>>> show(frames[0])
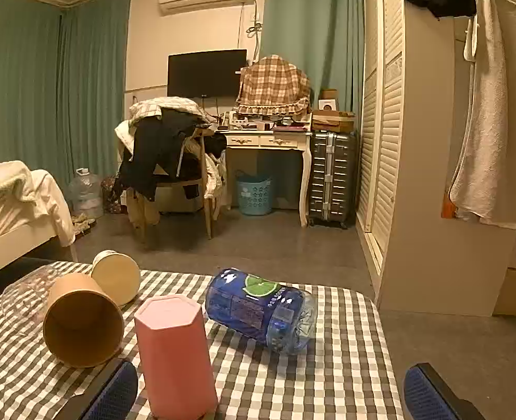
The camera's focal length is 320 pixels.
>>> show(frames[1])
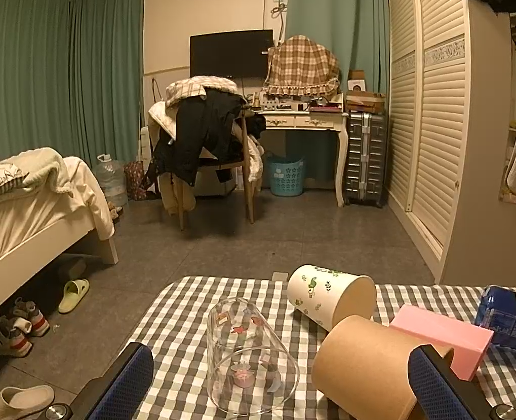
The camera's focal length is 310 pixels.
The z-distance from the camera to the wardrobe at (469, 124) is 3.2 ft.
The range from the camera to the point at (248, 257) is 5.2 ft.
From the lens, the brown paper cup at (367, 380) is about 0.6 ft away.
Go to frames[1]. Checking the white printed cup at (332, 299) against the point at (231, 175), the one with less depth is the white printed cup at (332, 299).
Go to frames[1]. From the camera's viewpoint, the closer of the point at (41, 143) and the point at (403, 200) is the point at (403, 200).
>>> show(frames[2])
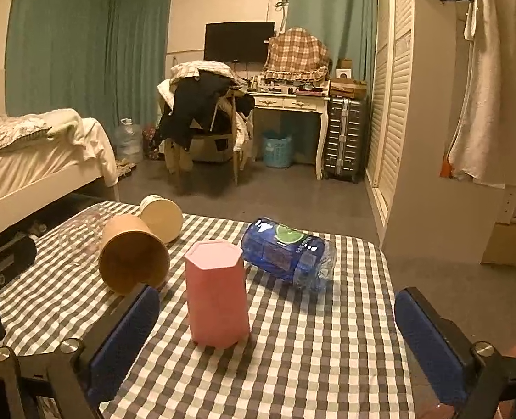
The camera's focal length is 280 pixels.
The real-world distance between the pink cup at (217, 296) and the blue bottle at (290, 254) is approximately 0.4 ft.
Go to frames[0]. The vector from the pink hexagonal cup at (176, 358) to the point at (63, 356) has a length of 0.5 ft.
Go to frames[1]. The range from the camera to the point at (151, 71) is 9.0 ft.
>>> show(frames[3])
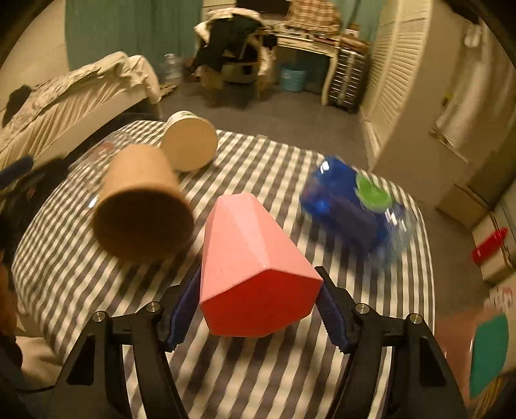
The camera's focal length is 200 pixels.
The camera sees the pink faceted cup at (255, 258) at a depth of 0.3 ft.
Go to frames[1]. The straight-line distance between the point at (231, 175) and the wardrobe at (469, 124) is 5.8 ft.
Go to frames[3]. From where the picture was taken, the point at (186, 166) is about 0.7 ft away.
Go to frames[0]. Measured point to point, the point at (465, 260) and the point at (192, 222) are 6.3 ft apart.
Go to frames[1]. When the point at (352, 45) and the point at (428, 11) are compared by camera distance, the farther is the point at (352, 45).
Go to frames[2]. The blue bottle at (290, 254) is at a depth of 1.0 ft.
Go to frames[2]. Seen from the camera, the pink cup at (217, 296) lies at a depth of 0.8 ft.
